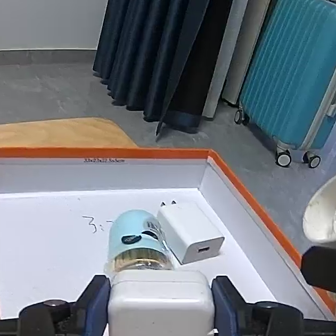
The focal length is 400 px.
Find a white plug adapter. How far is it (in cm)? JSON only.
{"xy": [191, 233], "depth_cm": 33.5}
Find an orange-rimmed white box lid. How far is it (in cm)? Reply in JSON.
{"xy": [243, 229], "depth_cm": 37.3}
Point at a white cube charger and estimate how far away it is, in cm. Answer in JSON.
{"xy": [161, 329], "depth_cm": 12.5}
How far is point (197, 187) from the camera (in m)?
0.435
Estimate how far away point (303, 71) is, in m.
1.292
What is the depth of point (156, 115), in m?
1.443
